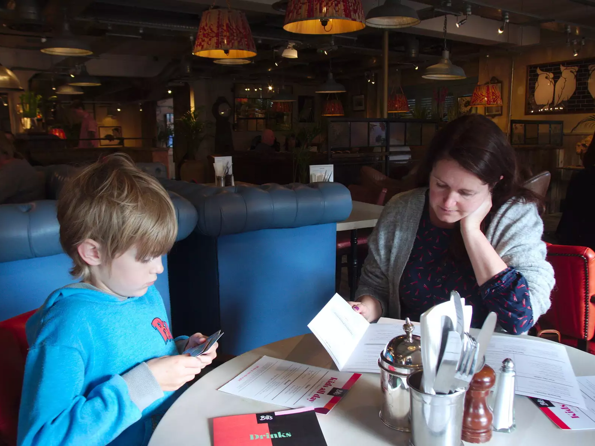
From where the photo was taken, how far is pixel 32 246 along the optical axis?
71.8 inches

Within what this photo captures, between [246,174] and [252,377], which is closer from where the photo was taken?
[252,377]

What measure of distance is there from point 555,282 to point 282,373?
1.04 m

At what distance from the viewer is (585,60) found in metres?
8.77

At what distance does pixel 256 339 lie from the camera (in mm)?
2699

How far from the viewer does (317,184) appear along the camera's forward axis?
107 inches

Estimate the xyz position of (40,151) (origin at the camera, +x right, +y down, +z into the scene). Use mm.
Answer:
(-4462, -1234, 8335)

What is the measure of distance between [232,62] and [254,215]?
2404 millimetres

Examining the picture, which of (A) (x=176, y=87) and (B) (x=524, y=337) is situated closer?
(B) (x=524, y=337)

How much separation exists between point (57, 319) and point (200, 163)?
898cm

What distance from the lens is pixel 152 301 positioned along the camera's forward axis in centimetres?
121

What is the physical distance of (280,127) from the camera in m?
14.2

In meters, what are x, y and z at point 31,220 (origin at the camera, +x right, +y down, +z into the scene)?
(-1.00, -0.01, 1.81)

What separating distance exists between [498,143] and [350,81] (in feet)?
43.6

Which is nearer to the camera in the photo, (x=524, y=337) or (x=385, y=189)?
(x=524, y=337)

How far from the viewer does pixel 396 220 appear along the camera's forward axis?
1.78 m

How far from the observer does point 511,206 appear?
1.55m

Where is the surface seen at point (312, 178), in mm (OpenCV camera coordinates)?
(112, -333, 3598)

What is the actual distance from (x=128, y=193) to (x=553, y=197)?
8885 mm

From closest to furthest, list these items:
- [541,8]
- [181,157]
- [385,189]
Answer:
[385,189], [541,8], [181,157]

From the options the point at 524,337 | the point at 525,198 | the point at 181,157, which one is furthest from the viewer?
the point at 181,157

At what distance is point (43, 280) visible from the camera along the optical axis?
194 cm

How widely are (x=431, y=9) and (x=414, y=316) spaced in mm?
6118
